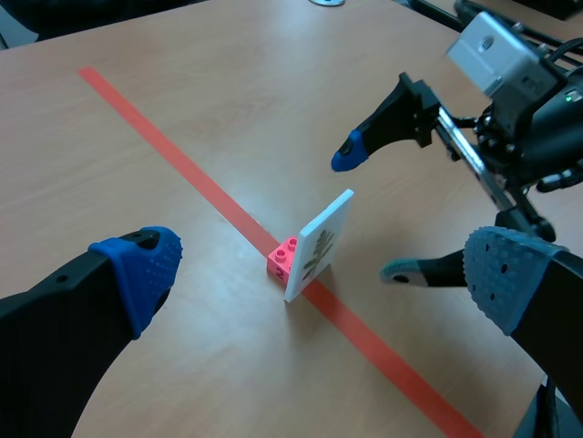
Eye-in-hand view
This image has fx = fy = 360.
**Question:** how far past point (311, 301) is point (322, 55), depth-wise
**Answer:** 24.4cm

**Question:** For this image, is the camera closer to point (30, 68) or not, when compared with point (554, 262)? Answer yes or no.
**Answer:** no

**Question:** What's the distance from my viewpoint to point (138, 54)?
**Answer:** 47.9cm

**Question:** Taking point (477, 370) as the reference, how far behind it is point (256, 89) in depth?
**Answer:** 18.8cm

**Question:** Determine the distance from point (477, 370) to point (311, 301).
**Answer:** 13.8cm

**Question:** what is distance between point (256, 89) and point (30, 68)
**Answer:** 27.7cm

